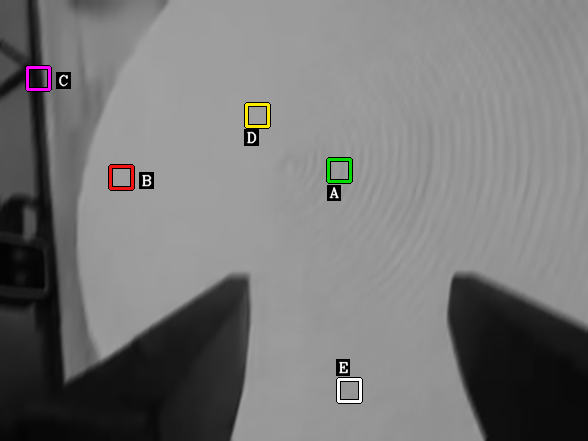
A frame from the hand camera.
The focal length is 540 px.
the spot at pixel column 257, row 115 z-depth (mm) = 347
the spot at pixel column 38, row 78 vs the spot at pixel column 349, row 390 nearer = spot at pixel column 349, row 390
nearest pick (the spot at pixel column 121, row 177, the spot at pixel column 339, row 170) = spot at pixel column 339, row 170
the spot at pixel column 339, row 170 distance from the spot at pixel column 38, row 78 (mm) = 342
